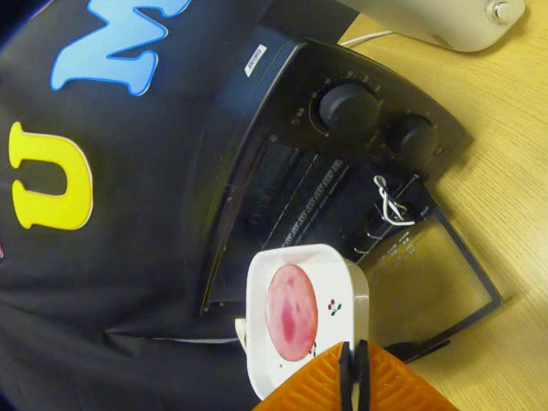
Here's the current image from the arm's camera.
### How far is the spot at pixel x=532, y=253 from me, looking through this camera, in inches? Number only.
5.7

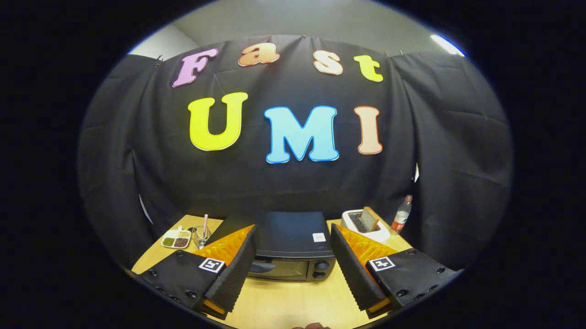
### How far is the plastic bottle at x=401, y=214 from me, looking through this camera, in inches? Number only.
20.2

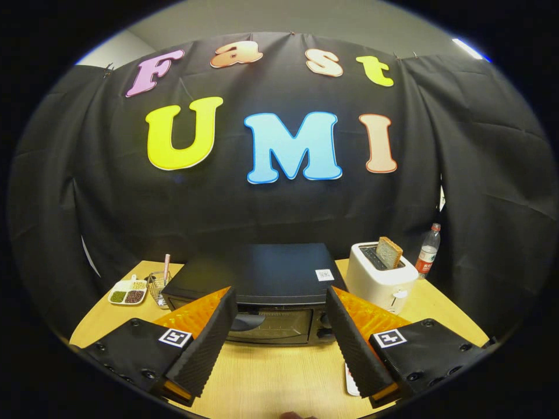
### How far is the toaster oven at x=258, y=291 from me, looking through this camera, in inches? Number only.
11.0

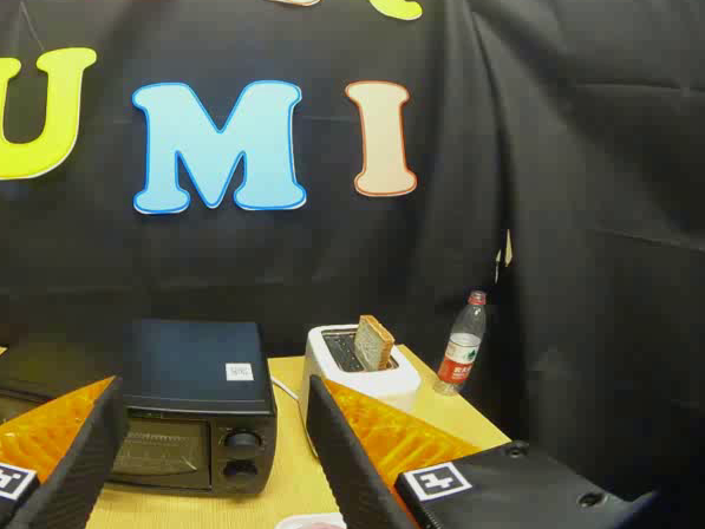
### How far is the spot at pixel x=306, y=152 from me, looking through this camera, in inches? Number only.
30.4

